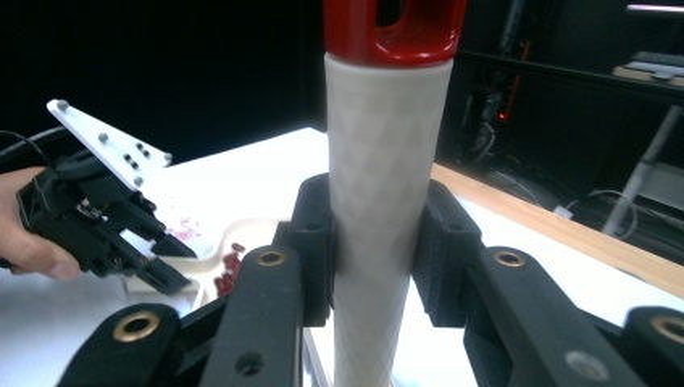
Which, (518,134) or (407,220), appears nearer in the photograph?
(407,220)

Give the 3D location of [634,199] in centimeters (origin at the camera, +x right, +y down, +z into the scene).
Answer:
(115.3, 2.3, 136.7)

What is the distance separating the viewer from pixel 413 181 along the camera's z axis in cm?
7.7

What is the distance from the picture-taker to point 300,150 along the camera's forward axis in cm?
60.7

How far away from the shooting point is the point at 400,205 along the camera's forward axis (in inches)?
3.13

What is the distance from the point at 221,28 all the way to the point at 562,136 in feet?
4.899

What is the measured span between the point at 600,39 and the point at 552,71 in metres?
0.777

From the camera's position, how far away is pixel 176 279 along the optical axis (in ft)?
1.008

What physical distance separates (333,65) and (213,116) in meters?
1.292

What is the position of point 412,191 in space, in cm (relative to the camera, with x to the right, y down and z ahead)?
(1.6, 0.0, 7.9)

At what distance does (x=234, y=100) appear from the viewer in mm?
1288

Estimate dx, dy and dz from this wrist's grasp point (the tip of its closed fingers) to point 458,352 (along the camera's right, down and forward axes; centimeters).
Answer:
(8.7, 12.4, 17.3)

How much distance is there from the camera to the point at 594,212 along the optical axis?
1511mm

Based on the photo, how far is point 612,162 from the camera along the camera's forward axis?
1.408 metres

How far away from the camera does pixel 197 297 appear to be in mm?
317

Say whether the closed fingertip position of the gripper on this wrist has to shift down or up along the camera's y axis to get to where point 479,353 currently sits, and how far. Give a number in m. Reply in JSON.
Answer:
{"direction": "down", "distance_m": 0.026}

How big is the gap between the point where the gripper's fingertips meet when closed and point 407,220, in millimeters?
31

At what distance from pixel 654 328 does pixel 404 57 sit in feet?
0.202

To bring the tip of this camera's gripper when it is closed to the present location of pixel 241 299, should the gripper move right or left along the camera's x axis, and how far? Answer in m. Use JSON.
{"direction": "left", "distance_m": 0.026}

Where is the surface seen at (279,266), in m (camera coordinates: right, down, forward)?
(-0.012, 0.015, 0.069)

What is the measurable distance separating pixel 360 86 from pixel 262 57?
4.465ft

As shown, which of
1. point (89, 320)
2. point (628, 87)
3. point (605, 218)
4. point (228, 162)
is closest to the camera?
point (89, 320)

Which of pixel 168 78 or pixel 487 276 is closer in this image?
pixel 487 276

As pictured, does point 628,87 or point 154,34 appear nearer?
point 628,87

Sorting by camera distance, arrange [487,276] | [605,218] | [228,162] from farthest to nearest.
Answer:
[605,218] → [228,162] → [487,276]

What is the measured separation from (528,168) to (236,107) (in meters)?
1.455

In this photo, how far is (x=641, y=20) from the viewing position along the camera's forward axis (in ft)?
4.331
